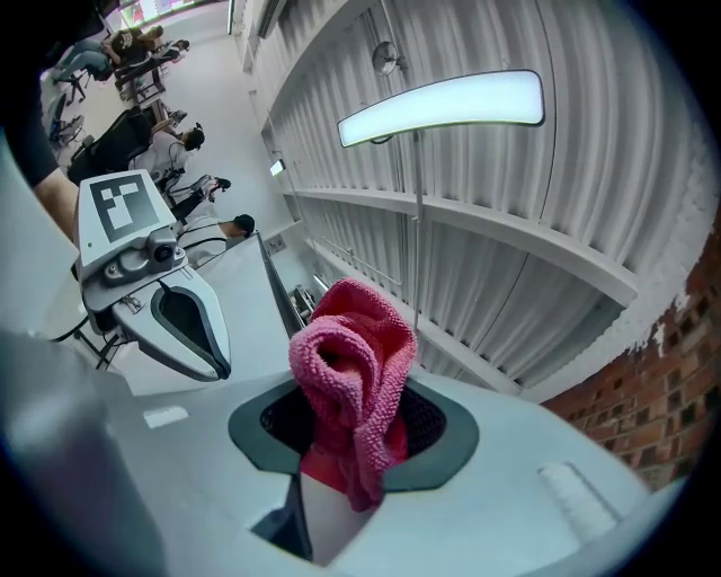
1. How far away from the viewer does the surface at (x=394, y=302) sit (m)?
2.382 metres
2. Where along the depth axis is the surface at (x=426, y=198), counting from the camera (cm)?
110.8 centimetres
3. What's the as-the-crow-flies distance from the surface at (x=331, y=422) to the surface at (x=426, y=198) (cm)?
134.0 centimetres
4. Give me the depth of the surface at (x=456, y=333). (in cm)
166.8 centimetres
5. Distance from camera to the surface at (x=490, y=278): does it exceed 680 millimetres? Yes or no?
Yes
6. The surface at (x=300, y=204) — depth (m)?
3.697 metres
